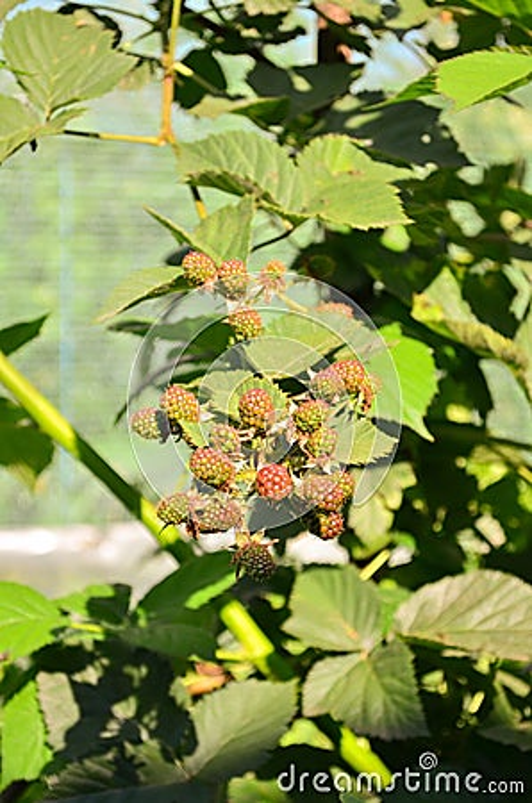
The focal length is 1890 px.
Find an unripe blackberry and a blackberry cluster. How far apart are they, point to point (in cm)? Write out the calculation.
Unripe blackberry: at (218, 514), depth ≈ 72.0 cm
Blackberry cluster: at (259, 430), depth ≈ 72.3 cm
Gap in the image plane ≈ 3.6 cm
Depth gap = 72.3 − 72.0 = 0.3 cm
Distance = √(gap in the image plane² + depth gap²) = √(3.6² + 0.3²) = 3.6 cm
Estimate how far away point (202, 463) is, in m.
0.711
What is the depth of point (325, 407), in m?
0.730
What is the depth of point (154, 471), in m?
0.752
